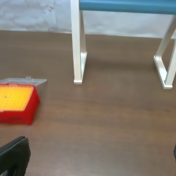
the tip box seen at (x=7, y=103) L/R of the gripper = left
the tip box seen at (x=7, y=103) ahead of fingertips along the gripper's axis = 235 millimetres
